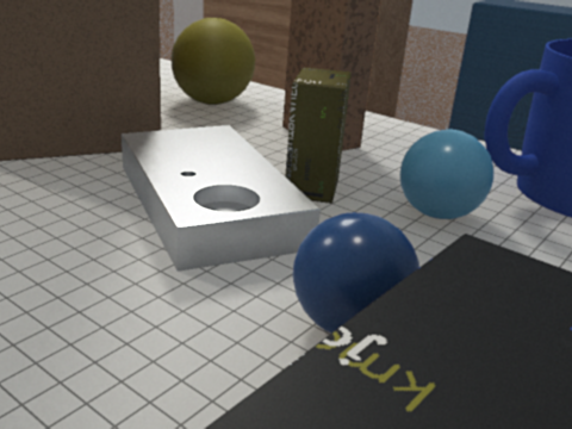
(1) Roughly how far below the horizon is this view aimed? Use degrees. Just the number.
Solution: 26
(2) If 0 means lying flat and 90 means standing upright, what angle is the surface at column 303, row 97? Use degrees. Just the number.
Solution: 90
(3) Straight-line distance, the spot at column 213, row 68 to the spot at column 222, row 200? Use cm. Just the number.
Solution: 15.6
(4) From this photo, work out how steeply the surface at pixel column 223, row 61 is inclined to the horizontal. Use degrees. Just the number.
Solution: 77
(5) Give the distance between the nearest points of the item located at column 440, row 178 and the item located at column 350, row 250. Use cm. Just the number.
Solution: 6.4
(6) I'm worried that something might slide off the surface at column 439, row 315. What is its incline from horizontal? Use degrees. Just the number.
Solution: 0
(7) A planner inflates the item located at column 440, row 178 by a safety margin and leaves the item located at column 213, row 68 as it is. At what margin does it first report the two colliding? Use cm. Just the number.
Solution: 15.1
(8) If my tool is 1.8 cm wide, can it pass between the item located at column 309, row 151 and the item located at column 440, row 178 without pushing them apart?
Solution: yes
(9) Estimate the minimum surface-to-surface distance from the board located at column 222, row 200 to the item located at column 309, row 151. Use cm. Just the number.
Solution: 0.8
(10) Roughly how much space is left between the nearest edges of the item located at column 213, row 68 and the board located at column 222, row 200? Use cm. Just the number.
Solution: 7.6
